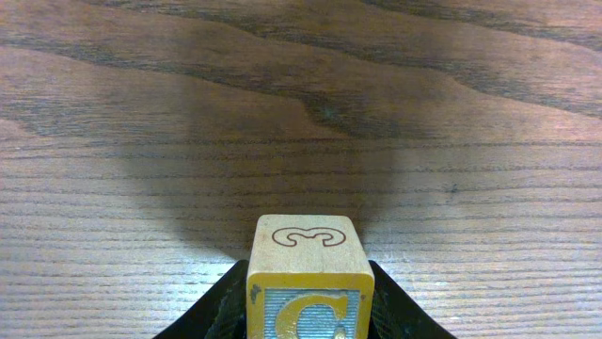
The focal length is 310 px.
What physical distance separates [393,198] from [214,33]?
72mm

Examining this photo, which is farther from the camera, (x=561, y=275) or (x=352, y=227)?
(x=561, y=275)

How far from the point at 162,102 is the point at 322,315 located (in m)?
0.071

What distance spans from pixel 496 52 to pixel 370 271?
7.1cm

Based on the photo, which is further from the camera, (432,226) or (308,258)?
(432,226)

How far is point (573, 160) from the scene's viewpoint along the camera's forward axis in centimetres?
9.8

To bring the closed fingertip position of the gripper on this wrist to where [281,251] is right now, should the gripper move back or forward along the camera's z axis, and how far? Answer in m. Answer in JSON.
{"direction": "back", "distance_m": 0.017}

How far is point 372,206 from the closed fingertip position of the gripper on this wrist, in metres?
0.032

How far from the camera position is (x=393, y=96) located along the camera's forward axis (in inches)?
3.48

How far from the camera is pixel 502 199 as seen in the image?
0.101 m

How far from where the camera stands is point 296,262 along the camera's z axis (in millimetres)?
74

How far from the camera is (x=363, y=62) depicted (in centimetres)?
8.5

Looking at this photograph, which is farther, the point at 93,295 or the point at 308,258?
the point at 93,295

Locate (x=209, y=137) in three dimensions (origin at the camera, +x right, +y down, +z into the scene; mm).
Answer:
(-27, -9, 89)

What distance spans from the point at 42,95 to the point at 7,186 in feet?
0.102

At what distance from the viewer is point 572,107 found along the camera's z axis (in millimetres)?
93

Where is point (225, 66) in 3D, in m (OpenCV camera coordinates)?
(-0.021, -0.028, 0.083)

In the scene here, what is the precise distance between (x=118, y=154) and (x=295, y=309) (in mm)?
67

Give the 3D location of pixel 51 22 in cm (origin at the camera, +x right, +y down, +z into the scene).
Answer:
(-6.5, -3.8, 7.8)

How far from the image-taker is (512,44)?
8.6 centimetres

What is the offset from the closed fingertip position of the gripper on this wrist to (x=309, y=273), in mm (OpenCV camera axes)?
(2, -10, -25)

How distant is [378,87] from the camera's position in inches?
3.45

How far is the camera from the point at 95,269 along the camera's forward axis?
3.94 inches

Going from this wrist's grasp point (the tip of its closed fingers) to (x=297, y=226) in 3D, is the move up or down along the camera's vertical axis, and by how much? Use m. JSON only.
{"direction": "up", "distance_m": 0.017}

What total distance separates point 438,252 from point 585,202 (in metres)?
0.052
